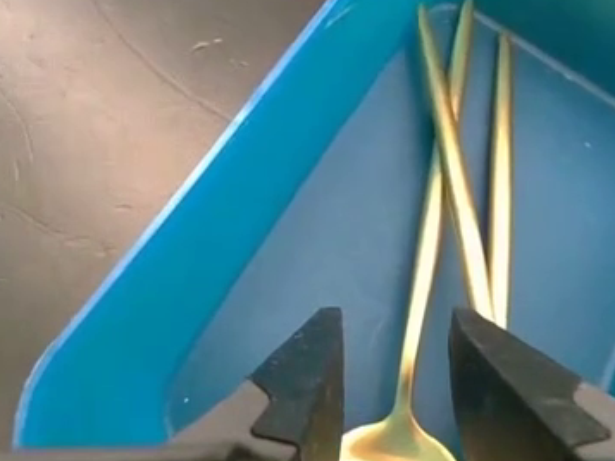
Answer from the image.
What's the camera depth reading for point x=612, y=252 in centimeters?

17.5 centimetres

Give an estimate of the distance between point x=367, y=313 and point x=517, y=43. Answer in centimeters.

11.1 centimetres

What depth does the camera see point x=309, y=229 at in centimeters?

16.7 centimetres

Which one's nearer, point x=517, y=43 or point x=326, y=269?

Point x=326, y=269

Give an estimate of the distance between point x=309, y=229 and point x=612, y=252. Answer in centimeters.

9.9 centimetres

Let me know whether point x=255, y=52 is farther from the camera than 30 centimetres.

No

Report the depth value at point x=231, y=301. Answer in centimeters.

15.9 centimetres

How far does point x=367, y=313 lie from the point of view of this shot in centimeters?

16.2 centimetres

